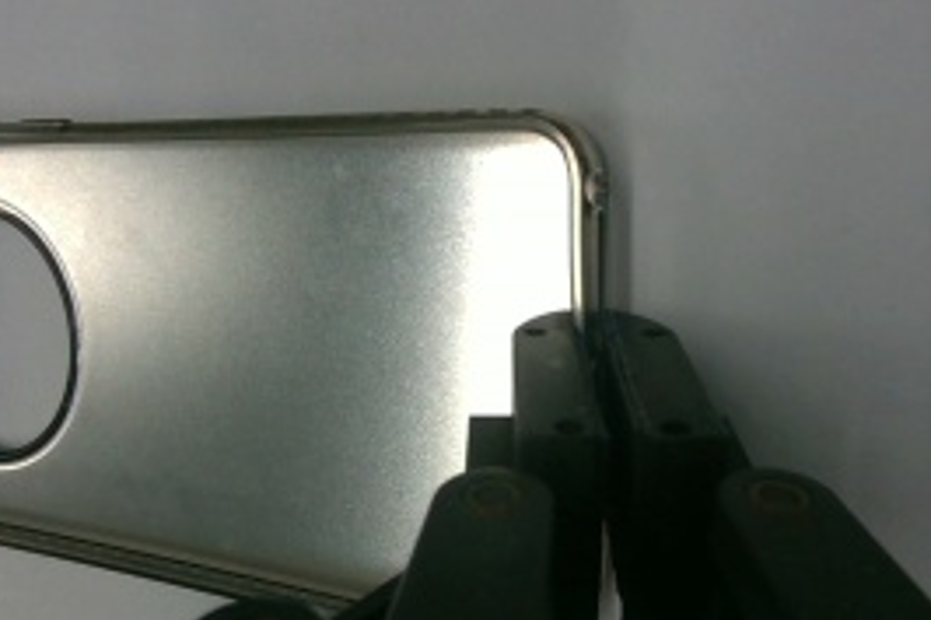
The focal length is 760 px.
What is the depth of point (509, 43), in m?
0.113
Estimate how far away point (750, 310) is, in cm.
10.4
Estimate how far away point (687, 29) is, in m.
0.104
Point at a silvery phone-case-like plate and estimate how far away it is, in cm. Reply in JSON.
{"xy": [306, 260], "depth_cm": 11.4}
